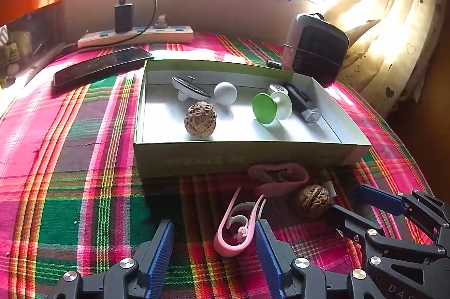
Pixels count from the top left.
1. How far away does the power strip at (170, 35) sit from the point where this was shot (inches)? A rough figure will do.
13
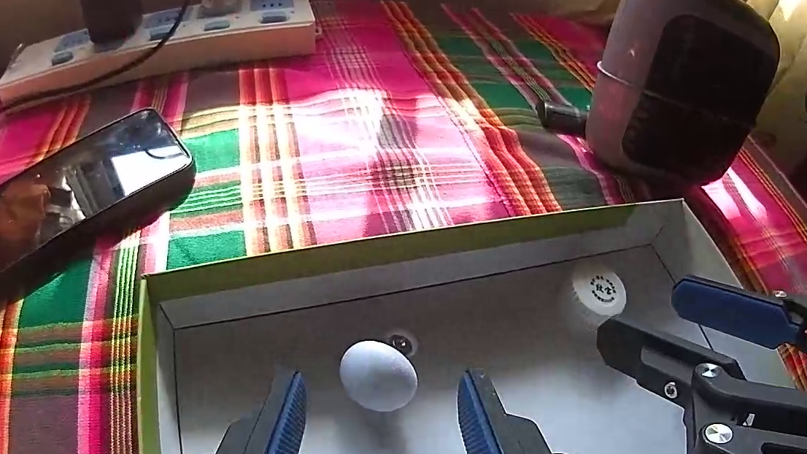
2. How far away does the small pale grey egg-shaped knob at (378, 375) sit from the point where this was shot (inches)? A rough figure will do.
5
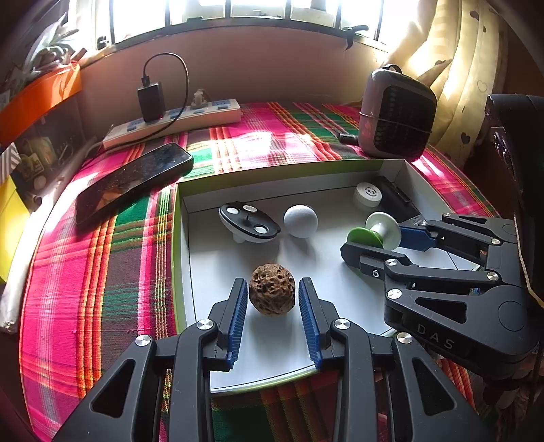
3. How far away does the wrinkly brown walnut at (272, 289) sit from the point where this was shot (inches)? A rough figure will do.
4
